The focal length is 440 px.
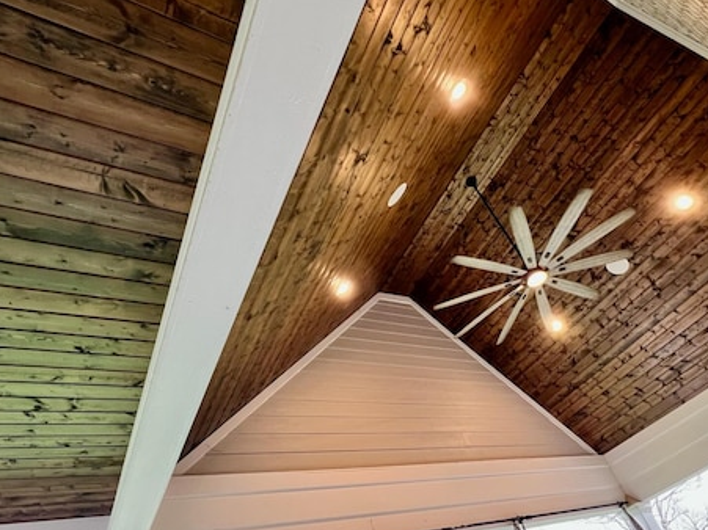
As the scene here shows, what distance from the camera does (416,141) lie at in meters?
2.96

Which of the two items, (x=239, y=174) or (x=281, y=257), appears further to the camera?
(x=281, y=257)

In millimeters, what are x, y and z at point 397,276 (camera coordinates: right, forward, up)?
(533, 5069, -125)

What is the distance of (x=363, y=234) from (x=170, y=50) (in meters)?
2.27

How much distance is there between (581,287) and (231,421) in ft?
9.15

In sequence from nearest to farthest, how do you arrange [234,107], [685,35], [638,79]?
[234,107]
[685,35]
[638,79]

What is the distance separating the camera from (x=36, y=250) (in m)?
1.65

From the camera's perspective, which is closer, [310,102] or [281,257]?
[310,102]

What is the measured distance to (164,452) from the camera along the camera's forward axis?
5.52 feet

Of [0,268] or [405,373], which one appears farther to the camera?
[405,373]

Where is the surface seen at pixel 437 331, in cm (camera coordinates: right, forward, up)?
(104, 536, -80)

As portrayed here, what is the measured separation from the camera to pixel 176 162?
150cm

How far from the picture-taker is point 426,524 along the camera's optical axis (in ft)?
11.7

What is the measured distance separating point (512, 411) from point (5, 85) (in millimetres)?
5162

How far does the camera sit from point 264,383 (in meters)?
3.68

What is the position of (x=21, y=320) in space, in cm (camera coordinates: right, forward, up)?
(-125, 185, -20)

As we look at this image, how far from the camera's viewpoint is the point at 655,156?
11.7 feet

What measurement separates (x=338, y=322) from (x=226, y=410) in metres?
1.49

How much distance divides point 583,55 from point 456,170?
4.61 ft

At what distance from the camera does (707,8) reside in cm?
203

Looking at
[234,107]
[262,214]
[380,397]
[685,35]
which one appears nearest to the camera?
[234,107]

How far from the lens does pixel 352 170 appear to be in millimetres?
2538

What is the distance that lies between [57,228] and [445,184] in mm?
3119
